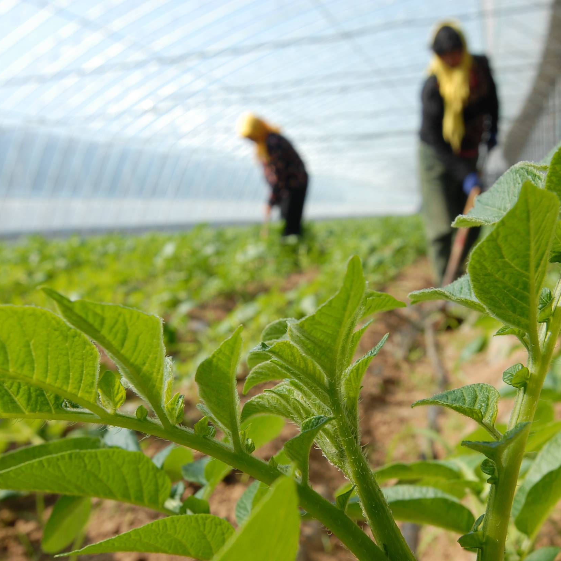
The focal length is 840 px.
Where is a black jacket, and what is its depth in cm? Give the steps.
Position in the image: (472, 118)
Edge pixels: (447, 170), (484, 55)
Size in pixels = √((484 - 447)² + (170 - 55)²) = 121 px
Real size ≈ 70.1 cm
Distance = focal length · real size / size in pixels = 840 · 70.1 / 121 = 486.6 cm
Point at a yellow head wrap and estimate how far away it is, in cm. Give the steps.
Position in the image: (453, 89)
Edge pixels: (450, 21), (455, 151)
Size in pixels = √((455 - 450)² + (151 - 21)²) = 130 px
Real size ≈ 73.6 cm
Distance = focal length · real size / size in pixels = 840 · 73.6 / 130 = 475.6 cm
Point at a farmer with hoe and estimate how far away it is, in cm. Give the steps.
Position in the image: (453, 144)
Edge pixels: (445, 281), (459, 28)
Size in pixels = √((459 - 445)² + (281 - 28)²) = 253 px
Real size ≈ 147.1 cm
Distance = focal length · real size / size in pixels = 840 · 147.1 / 253 = 488.4 cm
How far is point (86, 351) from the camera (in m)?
1.408
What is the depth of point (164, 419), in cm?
143.4
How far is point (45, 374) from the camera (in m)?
1.406
